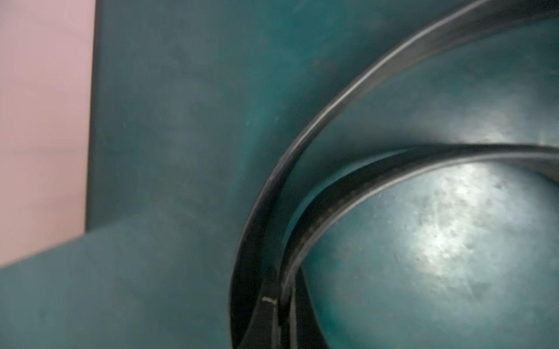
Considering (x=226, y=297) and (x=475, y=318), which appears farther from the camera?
(x=226, y=297)

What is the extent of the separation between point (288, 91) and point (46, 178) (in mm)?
164

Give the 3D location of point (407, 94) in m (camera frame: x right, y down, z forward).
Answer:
(0.058, -0.032, 0.087)

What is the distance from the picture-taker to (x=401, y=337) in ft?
0.330

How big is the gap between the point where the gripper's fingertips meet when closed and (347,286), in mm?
39

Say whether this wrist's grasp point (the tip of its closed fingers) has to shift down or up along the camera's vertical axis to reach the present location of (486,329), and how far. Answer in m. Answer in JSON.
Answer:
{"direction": "down", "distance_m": 0.019}

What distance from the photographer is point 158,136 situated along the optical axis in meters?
0.125

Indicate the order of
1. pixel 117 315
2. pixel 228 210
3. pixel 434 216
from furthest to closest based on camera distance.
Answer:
1. pixel 117 315
2. pixel 228 210
3. pixel 434 216

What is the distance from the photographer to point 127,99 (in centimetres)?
12.8

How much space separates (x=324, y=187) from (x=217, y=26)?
0.100 meters

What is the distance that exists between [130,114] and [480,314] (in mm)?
218

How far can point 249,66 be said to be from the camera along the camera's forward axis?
10.4cm

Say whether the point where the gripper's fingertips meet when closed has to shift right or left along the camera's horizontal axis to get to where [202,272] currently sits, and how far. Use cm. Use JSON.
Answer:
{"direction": "left", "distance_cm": 5.0}

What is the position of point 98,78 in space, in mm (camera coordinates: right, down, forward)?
(-122, -59, 133)

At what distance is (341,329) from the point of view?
109mm

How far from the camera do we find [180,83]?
11.7 cm

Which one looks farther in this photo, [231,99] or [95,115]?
[95,115]

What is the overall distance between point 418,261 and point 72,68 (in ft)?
0.732

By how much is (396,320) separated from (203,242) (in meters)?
0.116

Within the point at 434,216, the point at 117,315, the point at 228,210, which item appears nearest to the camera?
the point at 434,216

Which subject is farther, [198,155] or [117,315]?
[117,315]

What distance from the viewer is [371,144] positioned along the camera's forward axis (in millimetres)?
94

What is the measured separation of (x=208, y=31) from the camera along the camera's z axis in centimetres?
10.8

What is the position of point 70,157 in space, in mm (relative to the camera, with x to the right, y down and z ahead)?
(-143, -8, 134)

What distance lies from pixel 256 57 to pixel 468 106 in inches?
3.89

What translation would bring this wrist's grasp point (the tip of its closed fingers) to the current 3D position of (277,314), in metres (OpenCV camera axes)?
(0.000, -0.004, -0.028)

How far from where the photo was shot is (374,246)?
9.9 centimetres
